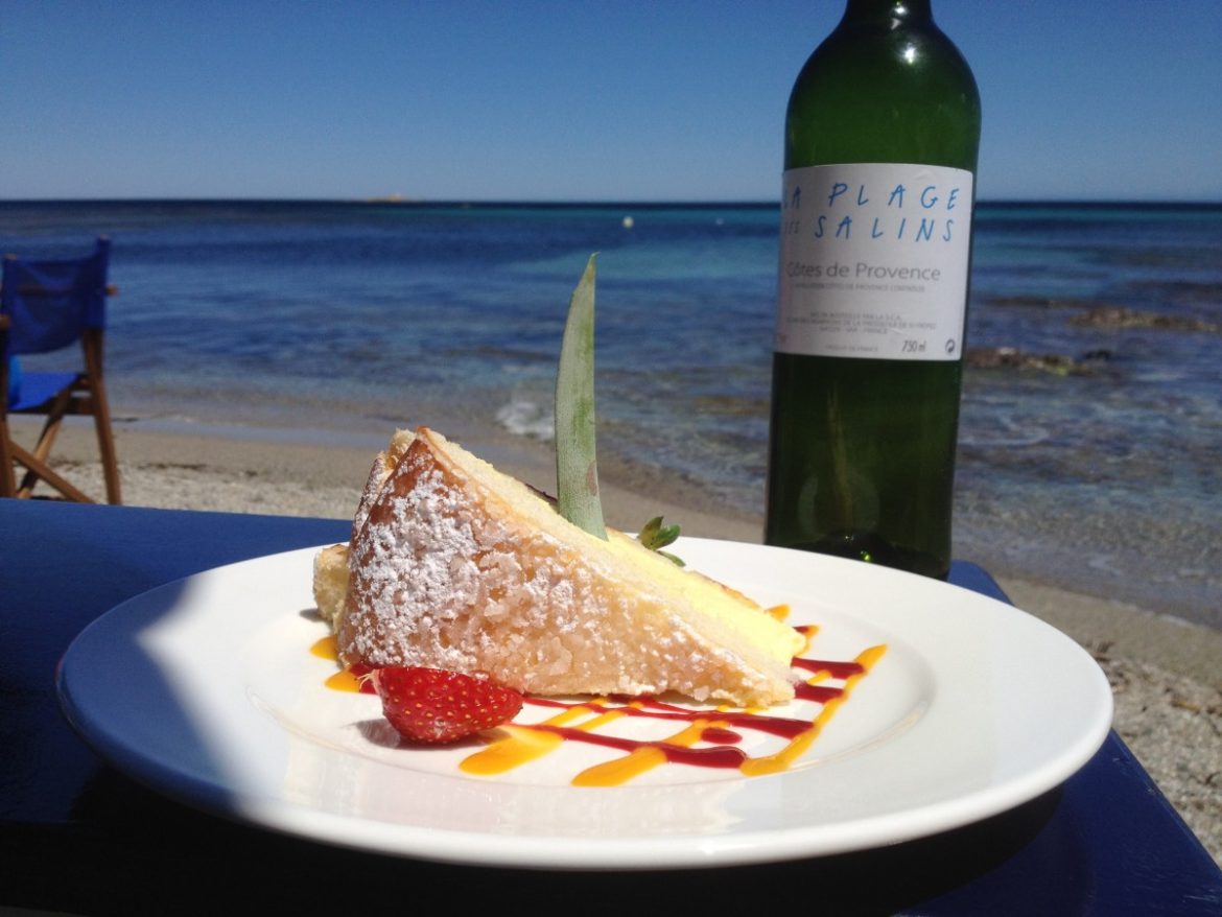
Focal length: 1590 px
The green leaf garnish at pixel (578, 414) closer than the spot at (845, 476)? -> yep
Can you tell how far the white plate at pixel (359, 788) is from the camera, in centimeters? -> Around 33.2 cm.
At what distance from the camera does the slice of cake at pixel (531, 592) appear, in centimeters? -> Its depth is about 43.7 cm.
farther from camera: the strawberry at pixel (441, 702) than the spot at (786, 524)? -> nope
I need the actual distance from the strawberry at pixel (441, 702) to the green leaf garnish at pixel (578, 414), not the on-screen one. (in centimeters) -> roughly 10.7 cm
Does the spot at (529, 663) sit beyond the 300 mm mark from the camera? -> yep
